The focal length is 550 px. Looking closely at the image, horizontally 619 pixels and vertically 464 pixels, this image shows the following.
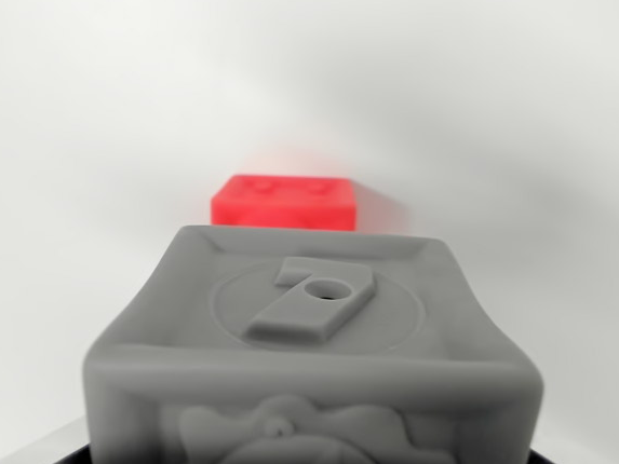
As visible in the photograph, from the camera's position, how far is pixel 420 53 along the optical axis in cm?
23.3

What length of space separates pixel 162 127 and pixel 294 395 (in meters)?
0.199

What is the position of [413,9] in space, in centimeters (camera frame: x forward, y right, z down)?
(22.9, 4.3, -9.3)

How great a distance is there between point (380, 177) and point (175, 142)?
0.093m

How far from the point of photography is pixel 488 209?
251 mm

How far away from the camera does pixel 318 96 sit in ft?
0.786

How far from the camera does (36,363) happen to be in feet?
0.916

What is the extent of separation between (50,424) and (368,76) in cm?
23.8

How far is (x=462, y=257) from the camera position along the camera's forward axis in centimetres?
25.7

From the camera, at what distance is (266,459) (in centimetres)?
7.2

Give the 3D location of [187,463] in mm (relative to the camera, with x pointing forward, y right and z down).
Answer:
(73, -16, 31)

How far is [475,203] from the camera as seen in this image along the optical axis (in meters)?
0.250

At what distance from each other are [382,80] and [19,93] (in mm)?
158

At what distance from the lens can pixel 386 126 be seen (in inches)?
9.53

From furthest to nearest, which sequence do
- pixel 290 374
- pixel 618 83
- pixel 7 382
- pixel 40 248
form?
pixel 7 382 > pixel 40 248 > pixel 618 83 > pixel 290 374

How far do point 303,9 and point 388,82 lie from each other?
0.047 metres

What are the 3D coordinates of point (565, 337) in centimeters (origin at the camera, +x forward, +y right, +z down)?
(26.7, 12.6, 5.2)

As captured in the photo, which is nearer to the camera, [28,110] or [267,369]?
[267,369]

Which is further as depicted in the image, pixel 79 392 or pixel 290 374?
pixel 79 392

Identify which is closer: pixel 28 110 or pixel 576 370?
pixel 28 110

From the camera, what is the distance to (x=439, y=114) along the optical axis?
0.788 ft

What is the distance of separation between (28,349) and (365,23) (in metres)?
0.224

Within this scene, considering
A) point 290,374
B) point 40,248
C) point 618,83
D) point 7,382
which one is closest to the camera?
point 290,374
